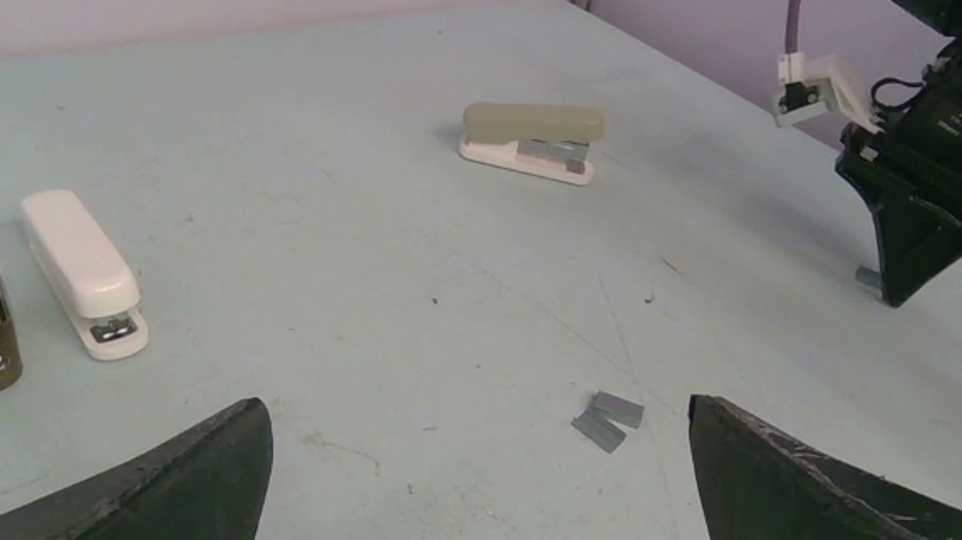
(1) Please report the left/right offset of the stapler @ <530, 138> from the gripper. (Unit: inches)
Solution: right: 1.4 inches
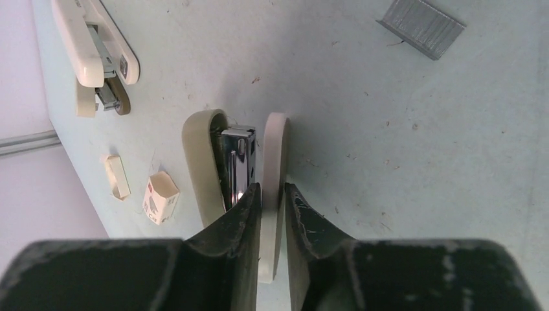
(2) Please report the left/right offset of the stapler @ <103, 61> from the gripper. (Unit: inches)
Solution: left: 5.8 inches
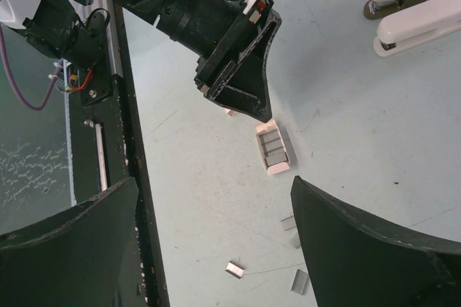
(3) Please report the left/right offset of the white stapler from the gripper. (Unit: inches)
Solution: right: 9.4 inches
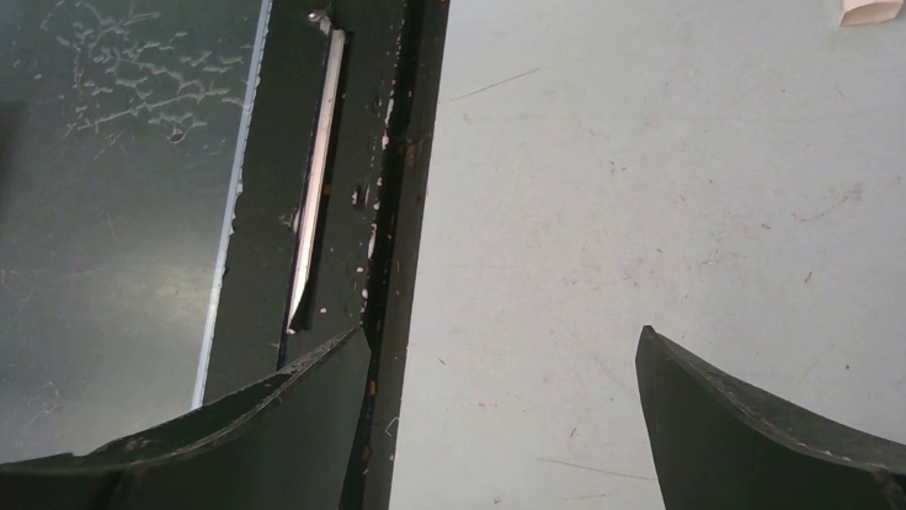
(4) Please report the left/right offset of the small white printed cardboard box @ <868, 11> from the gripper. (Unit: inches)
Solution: right: 8.5 inches
